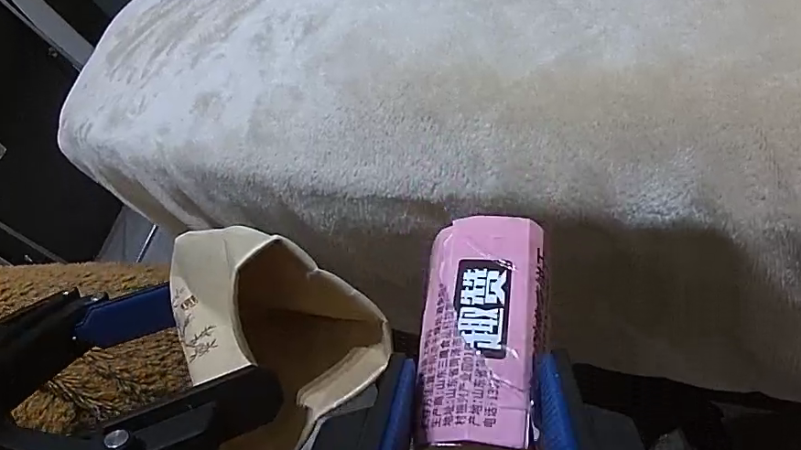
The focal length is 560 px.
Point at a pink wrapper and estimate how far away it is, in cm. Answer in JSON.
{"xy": [486, 272], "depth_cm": 13.2}
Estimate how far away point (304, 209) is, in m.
0.235
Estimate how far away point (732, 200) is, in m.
0.137
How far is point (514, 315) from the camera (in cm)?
12.6
